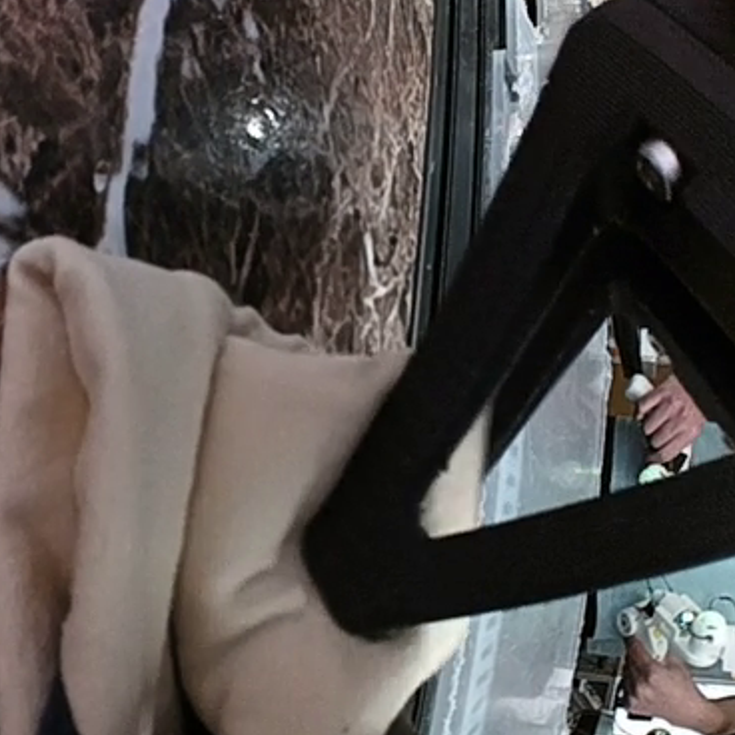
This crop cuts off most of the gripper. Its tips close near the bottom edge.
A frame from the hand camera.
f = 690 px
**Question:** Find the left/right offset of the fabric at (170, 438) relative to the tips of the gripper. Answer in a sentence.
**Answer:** In the left-right direction, the fabric at (170, 438) is displaced from the claw by 1.5 cm to the left.

